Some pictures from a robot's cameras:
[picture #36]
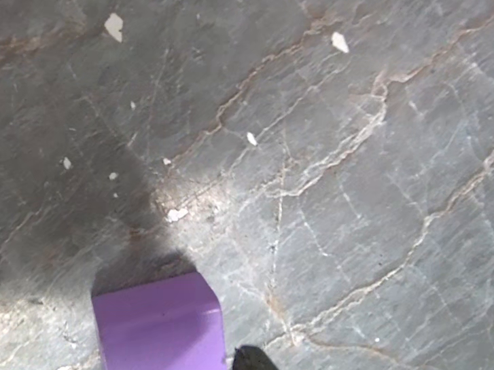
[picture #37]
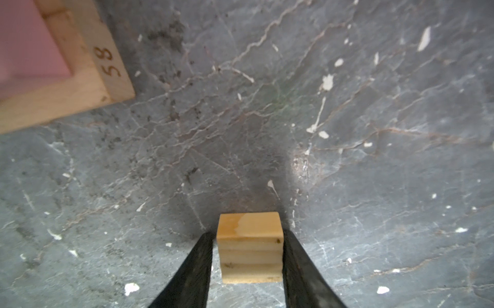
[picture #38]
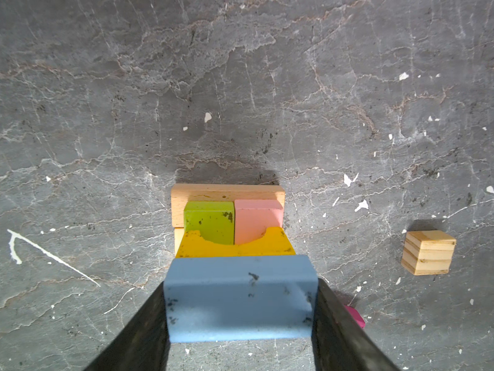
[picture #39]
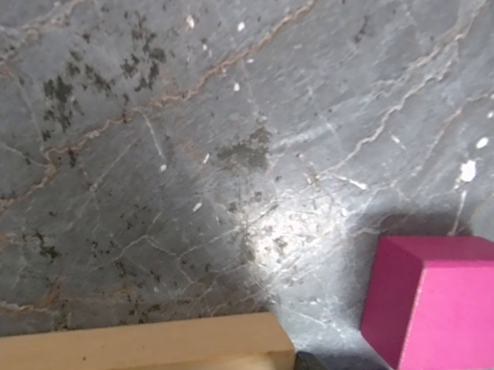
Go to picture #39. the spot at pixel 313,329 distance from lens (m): 0.116
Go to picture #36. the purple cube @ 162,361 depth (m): 0.114
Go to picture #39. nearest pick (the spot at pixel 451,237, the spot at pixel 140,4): spot at pixel 140,4
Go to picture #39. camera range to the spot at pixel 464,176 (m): 0.118
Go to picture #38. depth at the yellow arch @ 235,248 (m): 0.107
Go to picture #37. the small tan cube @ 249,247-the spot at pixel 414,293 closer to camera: small tan cube @ 249,247
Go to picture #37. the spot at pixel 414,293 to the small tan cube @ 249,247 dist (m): 0.120
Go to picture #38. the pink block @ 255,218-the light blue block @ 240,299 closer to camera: light blue block
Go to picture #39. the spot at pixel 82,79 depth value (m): 0.074
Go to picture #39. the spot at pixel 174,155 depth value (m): 0.087
